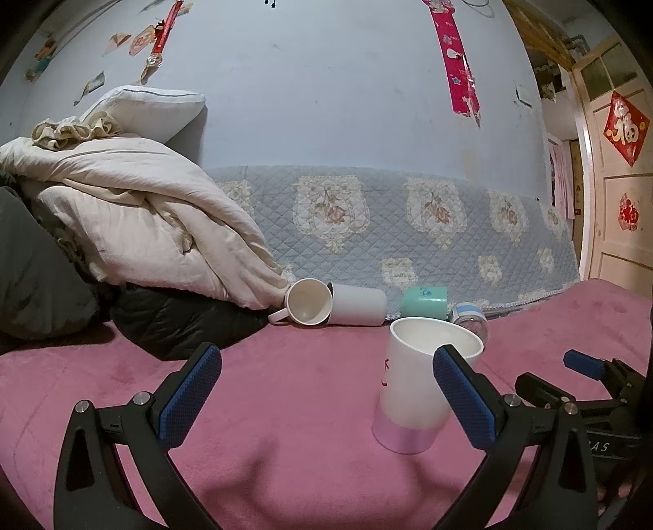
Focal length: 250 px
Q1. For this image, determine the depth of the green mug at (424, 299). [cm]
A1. 45.3 cm.

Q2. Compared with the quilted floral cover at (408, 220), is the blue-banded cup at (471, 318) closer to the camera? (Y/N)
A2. Y.

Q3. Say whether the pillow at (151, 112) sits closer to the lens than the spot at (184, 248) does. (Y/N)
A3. N.

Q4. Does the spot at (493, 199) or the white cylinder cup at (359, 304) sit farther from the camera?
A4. The spot at (493, 199).

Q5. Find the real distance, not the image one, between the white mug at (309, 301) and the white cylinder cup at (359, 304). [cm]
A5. 9.0 cm.

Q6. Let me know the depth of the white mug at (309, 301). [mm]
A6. 447 mm.

